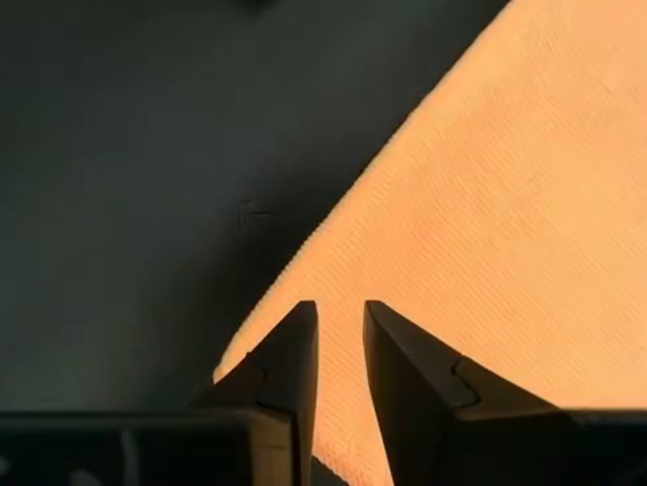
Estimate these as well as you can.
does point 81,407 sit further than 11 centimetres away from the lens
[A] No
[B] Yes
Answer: [B] Yes
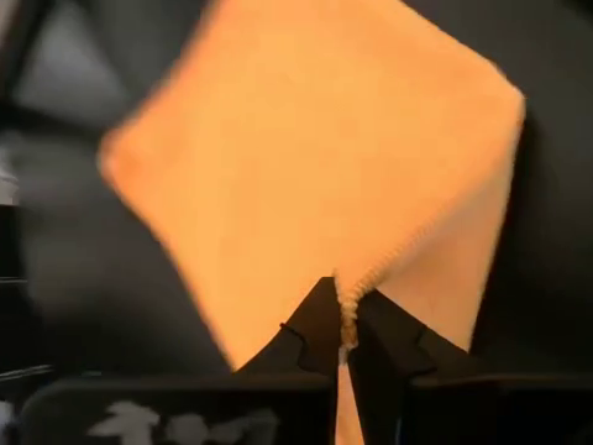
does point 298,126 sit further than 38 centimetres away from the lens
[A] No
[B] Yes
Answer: [A] No
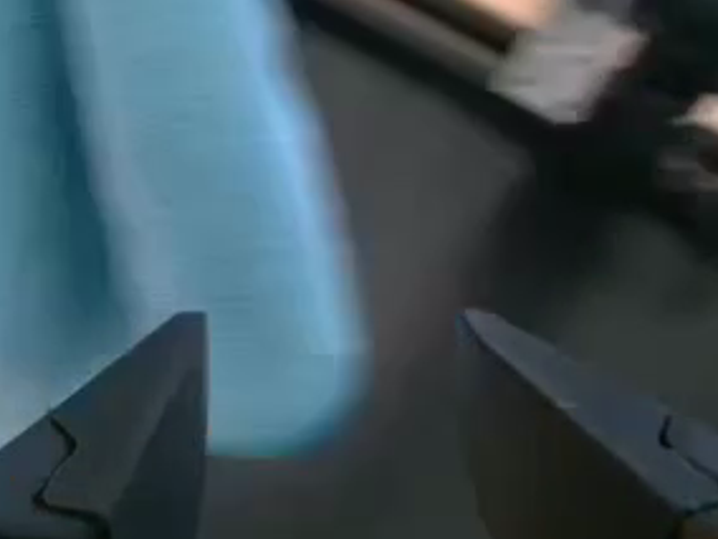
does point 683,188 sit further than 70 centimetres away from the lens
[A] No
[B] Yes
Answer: [A] No
